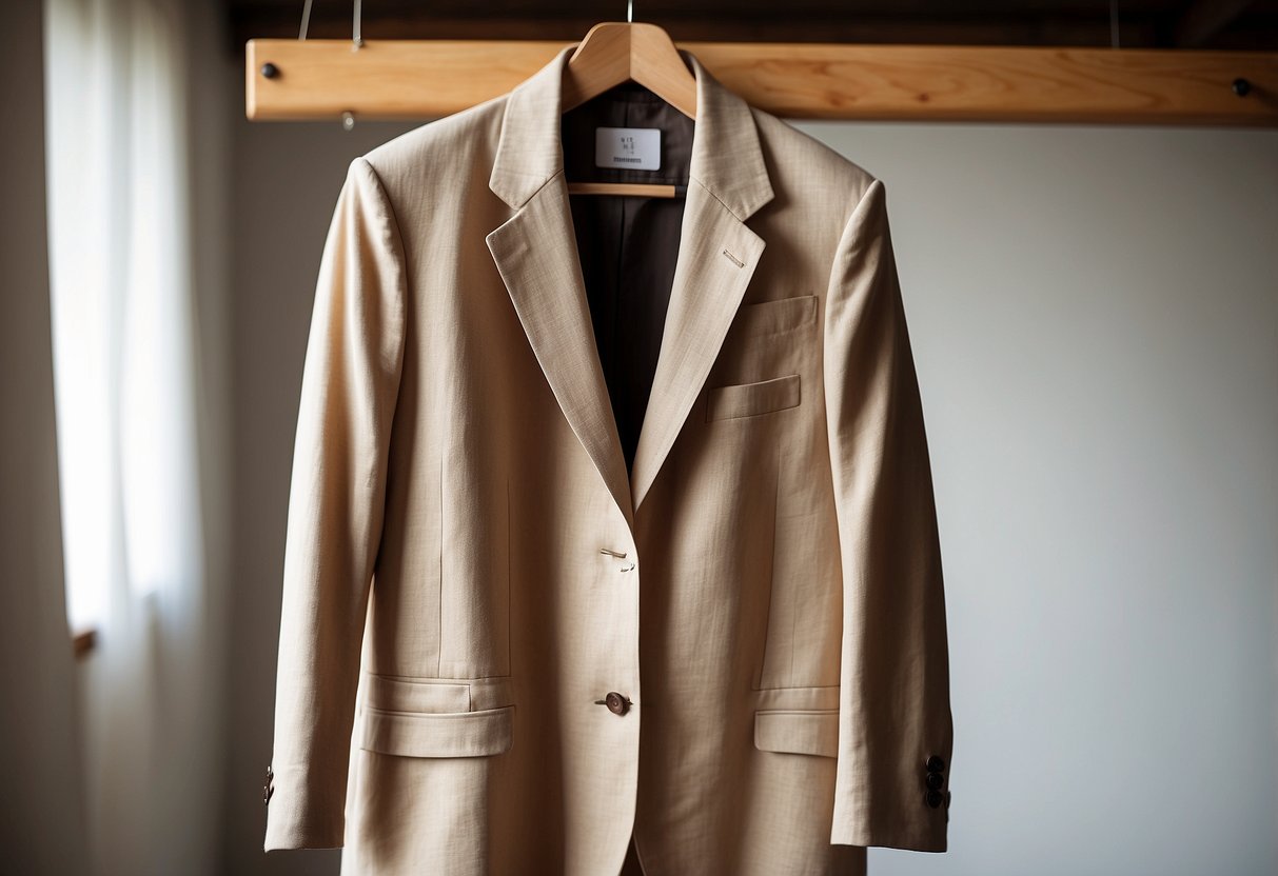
- estimated width of the jacket collar (m): 0.2
- range to the wooden hanger (m): 1.3
- the jacket collar depth (m): 1.2
